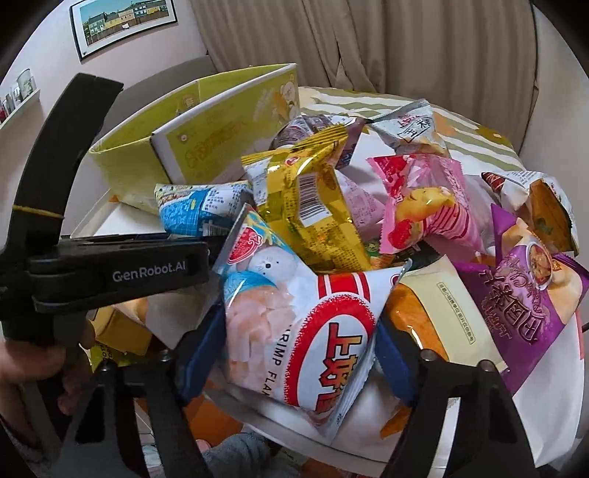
Does the spot at (366, 335) fall at a range of less than 20 centimetres from the camera? -> Yes.
Is it the case that the spot at (348, 157) is closer to the camera than the spot at (321, 298)? -> No.
Let me know the depth of the shrimp-flavour bag near (306, 324). Answer in cm. -> 9.3 centimetres.
Kindly provide the distance between the shrimp-flavour bag near (306, 324) and the spot at (382, 143). Answer in cm. -> Roughly 30.1 centimetres.
I'd like the distance from the camera to the spot at (281, 239). Answer in cm. -> It's 11.5 centimetres away.
Calculate the distance from the spot at (281, 239) to the spot at (366, 335). Answer in cm. -> Estimated: 6.4 centimetres.
